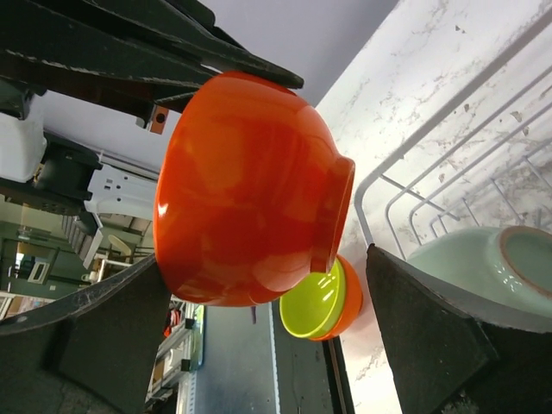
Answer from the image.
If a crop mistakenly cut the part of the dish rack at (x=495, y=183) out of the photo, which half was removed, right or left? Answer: Right.
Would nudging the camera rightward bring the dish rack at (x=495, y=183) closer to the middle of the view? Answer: Yes.
